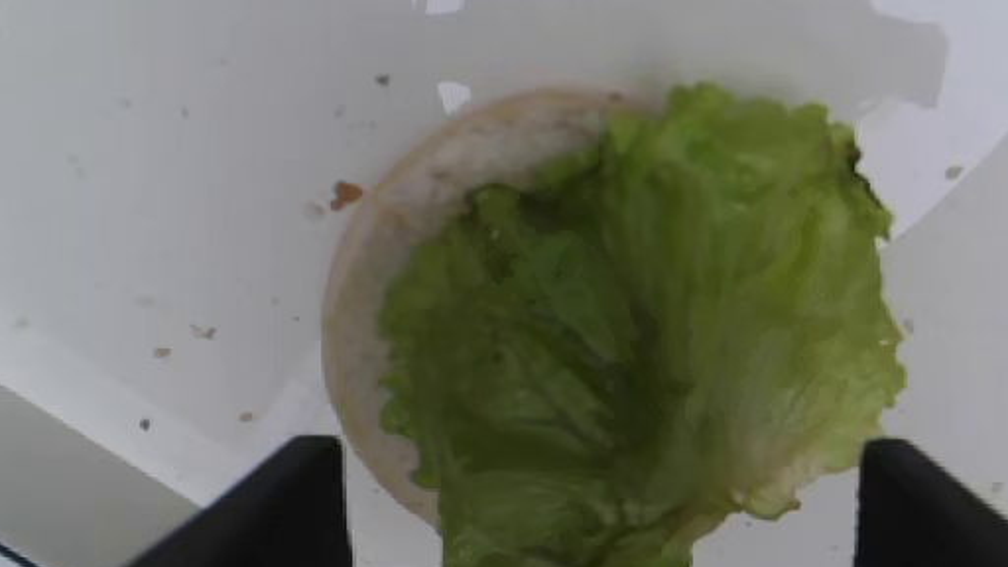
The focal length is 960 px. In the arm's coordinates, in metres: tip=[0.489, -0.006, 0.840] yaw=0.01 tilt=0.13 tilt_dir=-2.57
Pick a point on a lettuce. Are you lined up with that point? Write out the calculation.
Lettuce: at (644, 341)
Where the gripper would land: (620, 397)
Gap right in the picture ~ 0.003 m
Gap up in the picture ~ 0.008 m
Picture right, in the arm's axes = (cos(yaw), sin(yaw)) = (cos(0.01), sin(0.01)) = (1.000, 0.010)
Picture up, in the arm's axes = (-sin(yaw), cos(yaw)) = (-0.010, 1.000)
Move = gap right * picture right + gap up * picture up = 0.003 * (1.000, 0.010) + 0.008 * (-0.010, 1.000) = (0.003, 0.008) m
Goal = tip + move = (0.489, -0.006) + (0.003, 0.008) = (0.492, 0.002) m
Length of the move = sqrt(0.003**2 + 0.008**2) = 0.009 m
Lined up (within 0.02 m)? 0.009 < 0.02, so yes
